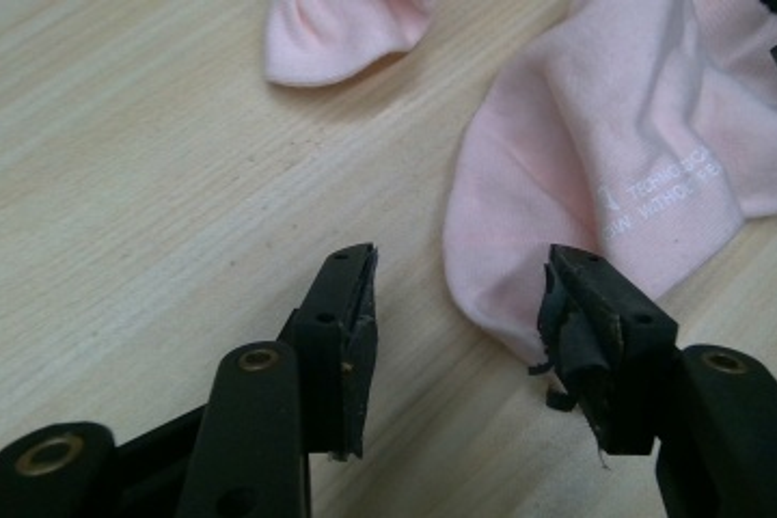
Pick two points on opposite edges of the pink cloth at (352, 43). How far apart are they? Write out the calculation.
Real span ≈ 4.2 cm
Opposite edges: (266, 43), (415, 43)
Span in pixels = 415 - 266 = 149 px
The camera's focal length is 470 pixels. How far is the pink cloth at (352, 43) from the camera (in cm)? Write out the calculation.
Distance = focal length * real span / span in pixels = 470 * 4.2 / 149 = 13.2 cm
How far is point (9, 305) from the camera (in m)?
0.108
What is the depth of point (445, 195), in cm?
12.8
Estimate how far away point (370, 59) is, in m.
0.126
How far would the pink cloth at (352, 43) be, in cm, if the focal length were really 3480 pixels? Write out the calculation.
Distance = focal length * real span / span in pixels = 3480 * 4.2 / 149 = 98.1 cm
